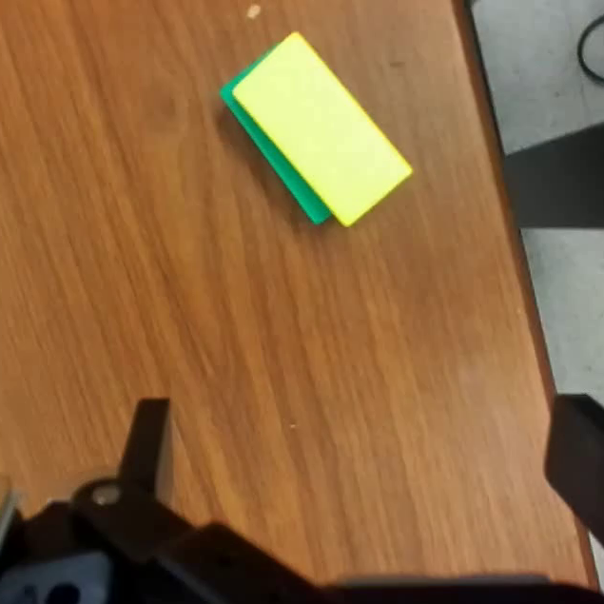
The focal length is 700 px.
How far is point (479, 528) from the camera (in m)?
0.295
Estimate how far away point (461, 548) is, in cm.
29.8
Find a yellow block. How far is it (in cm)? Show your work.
Position in the image: (322, 127)
Endpoints: (263, 60), (380, 199)
Span in the image = sqrt((380 - 263)^2 + (199 - 60)^2) = 182 px
Real span: about 6.0 cm
Distance = focal length * real span / span in the image = 700 * 6.0 / 182 = 23.1 cm
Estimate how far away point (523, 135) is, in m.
0.962
